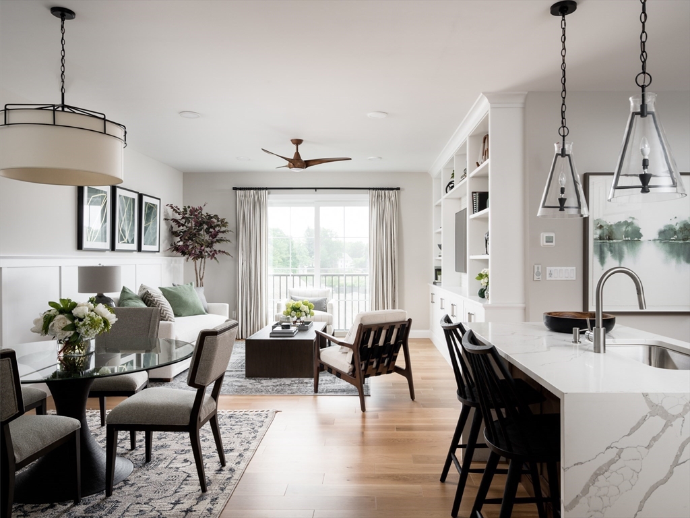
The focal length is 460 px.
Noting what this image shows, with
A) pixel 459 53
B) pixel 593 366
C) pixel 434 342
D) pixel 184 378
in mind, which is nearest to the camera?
pixel 593 366

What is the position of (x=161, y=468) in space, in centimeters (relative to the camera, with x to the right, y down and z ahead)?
(-109, 124, 271)

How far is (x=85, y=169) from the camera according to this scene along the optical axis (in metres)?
2.02

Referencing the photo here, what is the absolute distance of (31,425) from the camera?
2.12m

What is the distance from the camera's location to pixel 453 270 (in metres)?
6.12

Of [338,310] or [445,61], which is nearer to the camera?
[445,61]

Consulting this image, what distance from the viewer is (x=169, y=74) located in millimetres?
3434

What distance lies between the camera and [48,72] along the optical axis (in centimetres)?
339

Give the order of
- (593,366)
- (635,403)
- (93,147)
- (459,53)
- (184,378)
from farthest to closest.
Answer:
(184,378), (459,53), (93,147), (593,366), (635,403)

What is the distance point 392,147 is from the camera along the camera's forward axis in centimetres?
571

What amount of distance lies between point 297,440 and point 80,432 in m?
1.33

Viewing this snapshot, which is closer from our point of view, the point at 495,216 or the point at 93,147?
the point at 93,147

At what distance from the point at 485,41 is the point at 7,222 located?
153 inches

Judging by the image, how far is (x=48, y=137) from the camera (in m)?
1.94

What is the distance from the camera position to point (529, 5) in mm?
2527

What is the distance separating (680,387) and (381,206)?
6035 millimetres

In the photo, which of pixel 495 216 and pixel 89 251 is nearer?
pixel 495 216

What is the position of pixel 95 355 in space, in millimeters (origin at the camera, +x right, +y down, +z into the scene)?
(-1404, 544, 2566)

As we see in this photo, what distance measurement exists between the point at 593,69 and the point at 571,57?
0.35 meters

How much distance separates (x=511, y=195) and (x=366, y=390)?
7.25ft

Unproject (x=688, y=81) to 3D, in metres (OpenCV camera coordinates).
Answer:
(2.77, -1.43, 3.68)

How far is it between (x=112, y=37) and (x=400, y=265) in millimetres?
5269

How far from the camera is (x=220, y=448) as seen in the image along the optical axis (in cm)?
270
